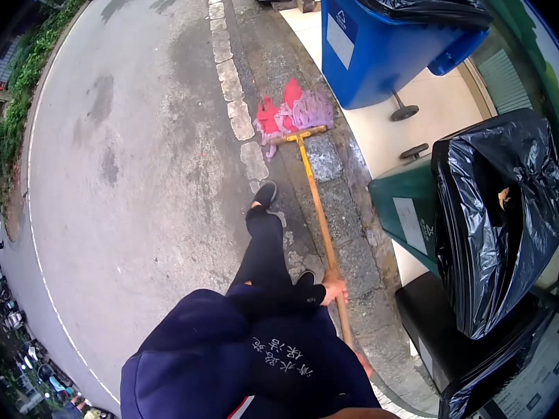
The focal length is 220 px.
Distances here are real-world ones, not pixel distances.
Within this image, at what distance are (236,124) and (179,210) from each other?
68.5 cm

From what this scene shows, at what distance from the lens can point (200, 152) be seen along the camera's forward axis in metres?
1.337

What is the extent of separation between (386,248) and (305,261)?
19.98 inches

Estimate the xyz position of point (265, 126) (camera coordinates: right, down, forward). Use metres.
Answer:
(-0.084, -0.511, 1.241)

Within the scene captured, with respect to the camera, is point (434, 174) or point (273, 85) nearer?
point (434, 174)

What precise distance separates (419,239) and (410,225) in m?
0.064

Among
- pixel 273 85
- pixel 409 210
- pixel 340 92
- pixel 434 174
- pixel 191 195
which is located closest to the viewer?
pixel 434 174

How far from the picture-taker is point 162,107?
1.393 m

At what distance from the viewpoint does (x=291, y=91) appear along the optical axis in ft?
3.770

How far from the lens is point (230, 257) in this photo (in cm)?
130.8

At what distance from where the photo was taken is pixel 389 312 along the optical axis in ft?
3.986

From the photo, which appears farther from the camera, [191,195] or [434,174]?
[191,195]

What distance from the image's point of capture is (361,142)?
110.1 cm

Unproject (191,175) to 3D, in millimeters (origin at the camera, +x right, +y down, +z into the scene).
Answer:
(-583, -228, 1335)

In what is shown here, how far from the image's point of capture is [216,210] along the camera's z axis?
1322 mm

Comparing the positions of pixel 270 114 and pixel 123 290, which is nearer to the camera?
pixel 270 114

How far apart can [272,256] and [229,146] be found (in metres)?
0.907

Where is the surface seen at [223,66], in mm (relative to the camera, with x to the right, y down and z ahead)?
(-426, -1095, 1335)

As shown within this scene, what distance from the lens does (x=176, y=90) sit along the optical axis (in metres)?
1.378

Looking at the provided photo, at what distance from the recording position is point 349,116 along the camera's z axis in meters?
1.090

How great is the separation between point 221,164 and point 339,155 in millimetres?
718

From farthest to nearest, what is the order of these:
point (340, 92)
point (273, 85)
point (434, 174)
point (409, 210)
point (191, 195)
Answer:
point (191, 195) → point (273, 85) → point (340, 92) → point (409, 210) → point (434, 174)

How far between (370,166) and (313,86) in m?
0.601
